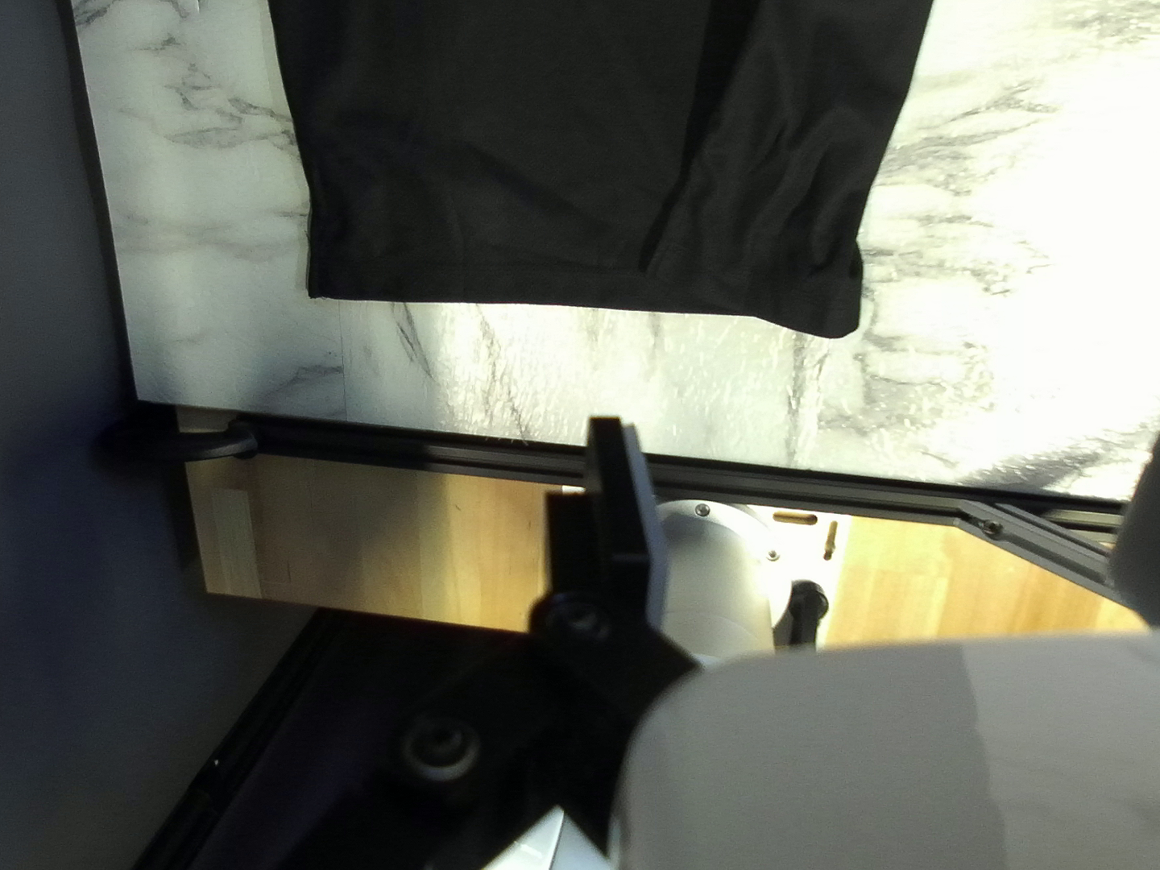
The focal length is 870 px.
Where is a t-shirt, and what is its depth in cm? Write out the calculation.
Pixel: (577, 152)
Opposite edges: (304, 168), (877, 168)
Apparent size = 877 - 304 = 573 px
Physical size ≈ 32.8 cm
Depth = focal length * physical size / apparent size = 870 * 32.8 / 573 = 49.8 cm
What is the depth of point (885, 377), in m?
0.517
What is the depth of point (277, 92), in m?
0.517
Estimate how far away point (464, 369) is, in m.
0.569
